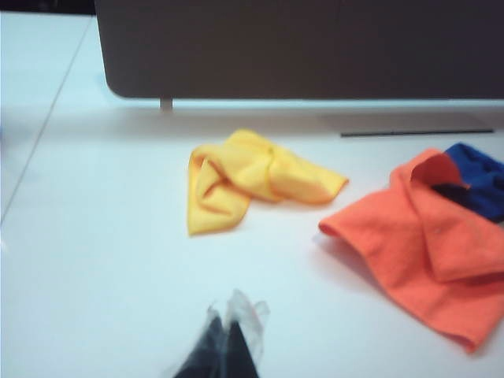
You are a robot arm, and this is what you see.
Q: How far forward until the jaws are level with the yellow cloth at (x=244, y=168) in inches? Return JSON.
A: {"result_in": 15.2}
